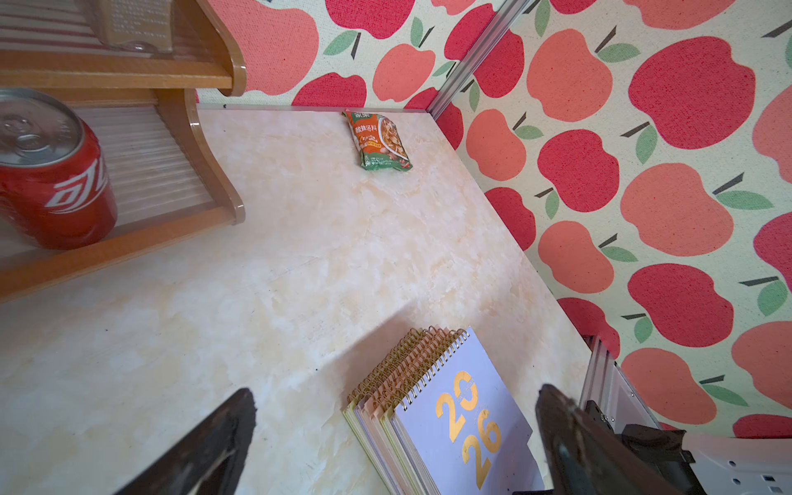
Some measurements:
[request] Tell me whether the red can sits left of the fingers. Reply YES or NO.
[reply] YES
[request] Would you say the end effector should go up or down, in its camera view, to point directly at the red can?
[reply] Up
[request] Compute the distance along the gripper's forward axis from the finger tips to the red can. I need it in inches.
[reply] 4.5 inches
